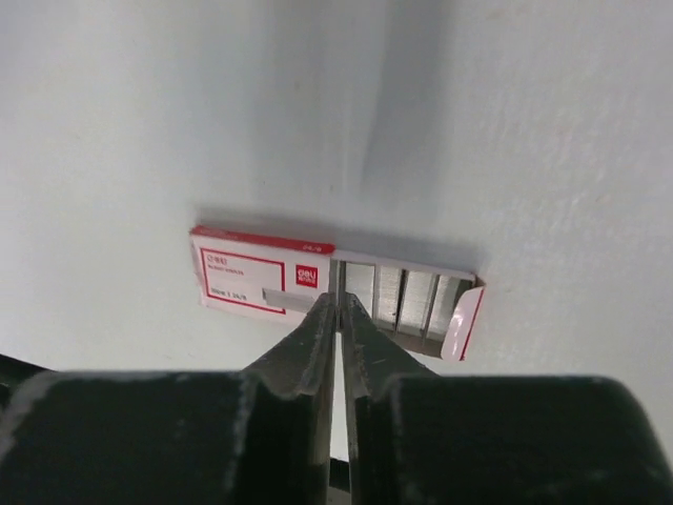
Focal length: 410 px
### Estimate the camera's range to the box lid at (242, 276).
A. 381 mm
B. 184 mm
B

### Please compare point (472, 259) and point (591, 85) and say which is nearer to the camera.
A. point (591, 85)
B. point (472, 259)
A

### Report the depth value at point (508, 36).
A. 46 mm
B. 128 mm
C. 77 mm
B

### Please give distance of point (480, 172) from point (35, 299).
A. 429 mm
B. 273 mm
B

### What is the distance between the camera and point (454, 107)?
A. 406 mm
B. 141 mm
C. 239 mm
B

